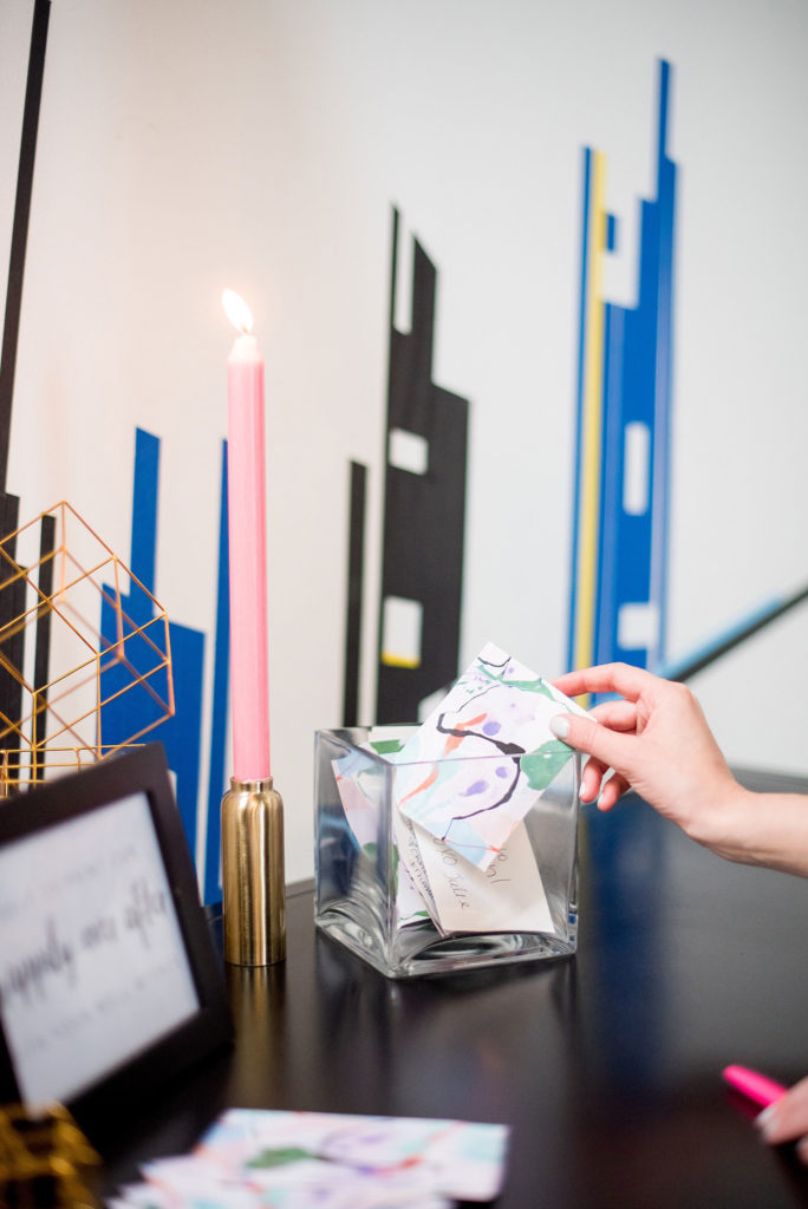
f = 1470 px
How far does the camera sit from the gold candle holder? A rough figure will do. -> Around 84 cm.
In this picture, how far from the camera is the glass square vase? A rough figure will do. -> Around 83 cm.
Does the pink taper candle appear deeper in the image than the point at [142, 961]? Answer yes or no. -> Yes.
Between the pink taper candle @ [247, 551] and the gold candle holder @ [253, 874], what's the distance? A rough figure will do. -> Around 18 cm.
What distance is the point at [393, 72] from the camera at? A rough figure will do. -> Around 117 cm.
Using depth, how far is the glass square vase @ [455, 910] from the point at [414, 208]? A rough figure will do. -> Around 61 cm.
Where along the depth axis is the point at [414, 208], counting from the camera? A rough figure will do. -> Around 119 cm.
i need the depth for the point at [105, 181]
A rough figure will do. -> Around 96 cm.
